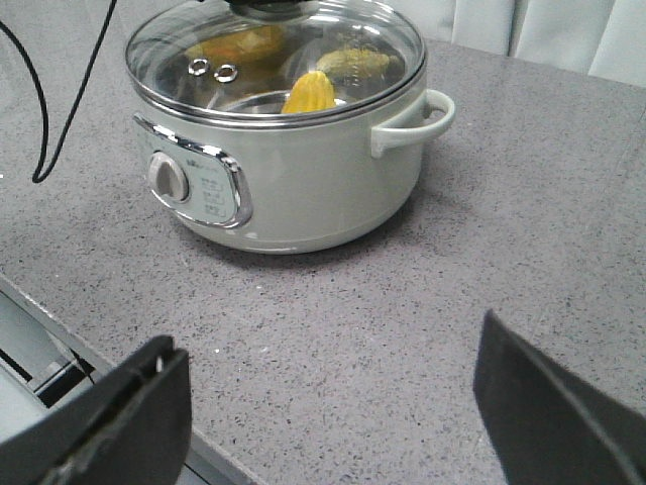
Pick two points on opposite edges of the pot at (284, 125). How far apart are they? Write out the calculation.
True span ≈ 22.3 cm
Edge pixels: (138, 126), (448, 126)
Apparent span = 448 − 138 = 310 px
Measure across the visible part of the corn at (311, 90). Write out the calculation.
True span ≈ 4.1 cm
Edge pixels: (290, 94), (333, 88)
Apparent span = √((333 − 290)² + (94 − 88)²) = 43 px
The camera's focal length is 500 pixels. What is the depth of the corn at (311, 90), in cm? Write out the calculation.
Depth = focal length × true span / apparent span = 500 × 4.1 / 43 = 47.7 cm
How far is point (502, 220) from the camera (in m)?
0.448
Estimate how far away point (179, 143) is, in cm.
34.4
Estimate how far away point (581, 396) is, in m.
0.081
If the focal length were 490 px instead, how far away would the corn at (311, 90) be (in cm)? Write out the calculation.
Depth = focal length × true span / apparent span = 490 × 4.1 / 43 = 46.7 cm
